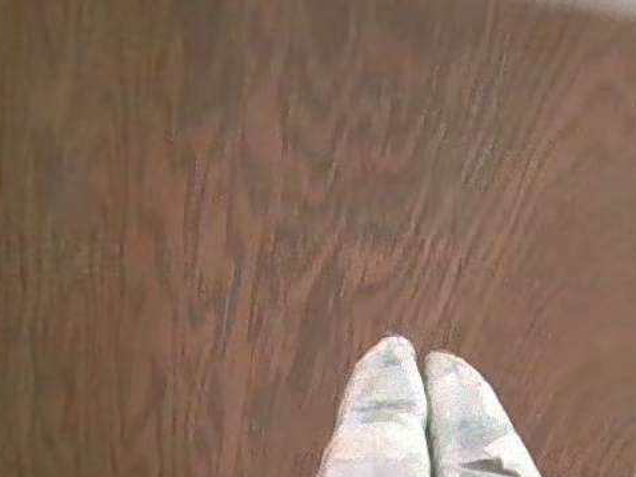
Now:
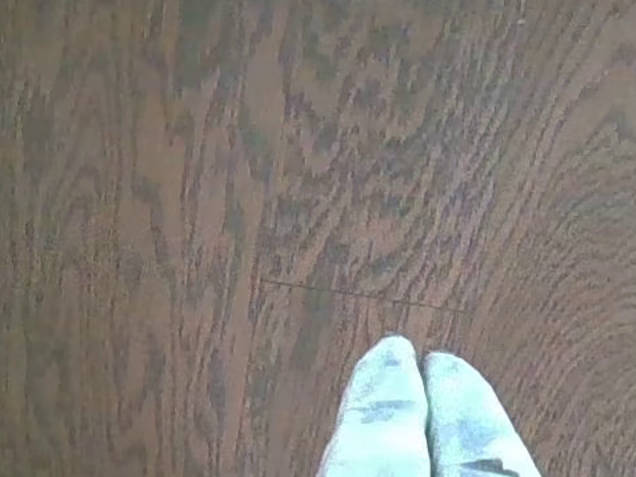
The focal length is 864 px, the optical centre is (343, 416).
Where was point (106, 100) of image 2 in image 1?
[113, 136]
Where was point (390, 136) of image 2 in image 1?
[382, 169]
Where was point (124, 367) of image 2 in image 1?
[128, 389]
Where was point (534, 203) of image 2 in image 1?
[519, 232]
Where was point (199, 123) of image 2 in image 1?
[201, 157]
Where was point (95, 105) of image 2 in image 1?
[103, 141]
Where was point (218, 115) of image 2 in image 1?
[219, 150]
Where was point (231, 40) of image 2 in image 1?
[232, 80]
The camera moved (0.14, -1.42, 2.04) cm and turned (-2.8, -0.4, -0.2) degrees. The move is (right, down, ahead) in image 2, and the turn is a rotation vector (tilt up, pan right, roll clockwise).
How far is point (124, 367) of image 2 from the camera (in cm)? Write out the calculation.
Same point in image 1: (128, 389)
Lens distortion: small
With the camera's turn undone = (128, 389) rotated by (2.8, 0.4, 0.2) degrees = (134, 346)
Parallax in y = 346 − 367 = -21 px
Pixels from centre = 346 − 416 = -70 px
Depth = (focal length × move down − pixels from centre × move ahead) / parallax = (864 × (-1.42) − (-70) × 2.04) / (-21) = (-1226.88 − (-142.8)) / (-21) = -1084.08 / (-21) = 51.6 cm
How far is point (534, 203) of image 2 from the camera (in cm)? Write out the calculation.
Same point in image 1: (519, 232)
Lens distortion: small
With the camera's turn undone = (519, 232) rotated by (2.8, 0.4, 0.2) degrees = (528, 188)
Parallax in y = 188 − 203 = -15 px
Pixels from centre = 188 − 416 = -228 px
Depth = (focal length × move down − pixels from centre × move ahead) / parallax = (864 × (-1.42) − (-228) × 2.04) / (-15) = (-1226.88 − (-465.12)) / (-15) = -761.76 / (-15) = 50.8 cm
